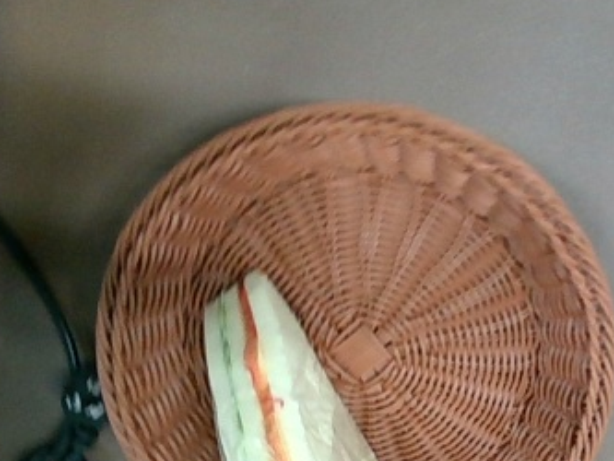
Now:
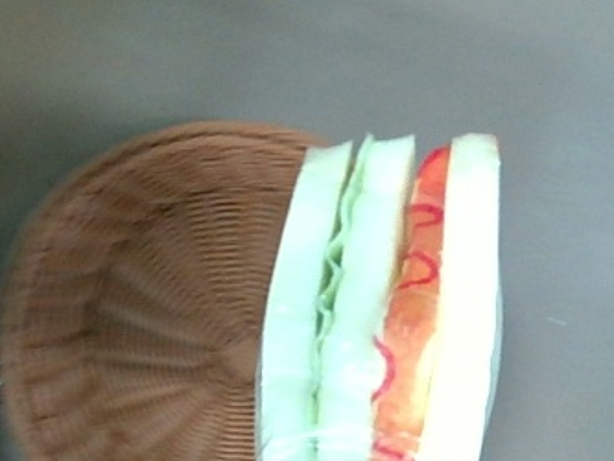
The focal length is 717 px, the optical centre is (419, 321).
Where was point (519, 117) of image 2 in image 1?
out of view
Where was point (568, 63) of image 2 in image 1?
out of view
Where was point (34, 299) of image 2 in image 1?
[132, 320]
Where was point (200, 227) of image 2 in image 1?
[294, 220]
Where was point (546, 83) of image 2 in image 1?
out of view
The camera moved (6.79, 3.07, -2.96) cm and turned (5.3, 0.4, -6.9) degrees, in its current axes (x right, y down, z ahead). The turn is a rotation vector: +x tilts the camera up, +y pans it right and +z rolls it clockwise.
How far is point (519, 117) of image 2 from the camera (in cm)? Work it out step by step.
Match in image 1: out of view, so can't triangulate
Depth ≈ 44.5 cm
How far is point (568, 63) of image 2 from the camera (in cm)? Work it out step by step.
Match in image 1: out of view, so can't triangulate
Depth ≈ 43.7 cm
